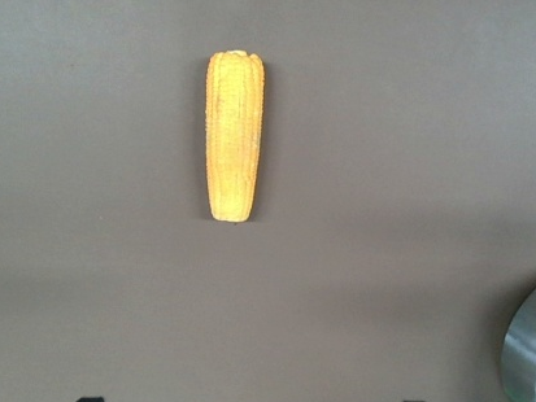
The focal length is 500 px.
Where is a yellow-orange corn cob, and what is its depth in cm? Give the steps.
Position in the image: (234, 71)
Opposite edges: (235, 51), (235, 221)
Size in the image = 221 - 51 = 170 px
Actual size ≈ 15.2 cm
Depth = focal length * actual size / size in the image = 500 * 15.2 / 170 = 44.7 cm
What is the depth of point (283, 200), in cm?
50.8
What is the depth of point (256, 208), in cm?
50.8
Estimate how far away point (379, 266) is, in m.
0.531
